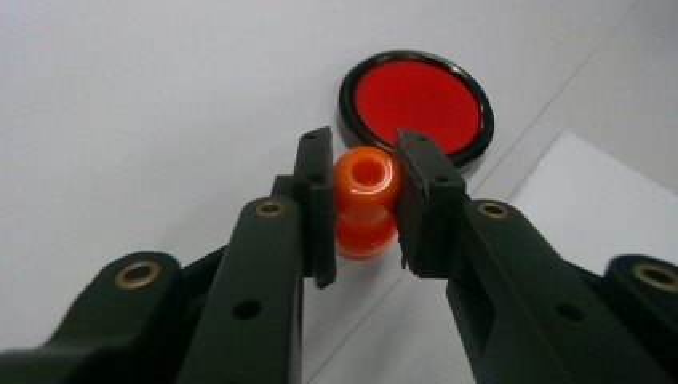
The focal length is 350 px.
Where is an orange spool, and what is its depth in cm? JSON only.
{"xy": [365, 168], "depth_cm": 10.2}
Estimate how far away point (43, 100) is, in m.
0.146
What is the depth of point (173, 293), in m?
0.058
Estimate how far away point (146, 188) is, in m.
0.131
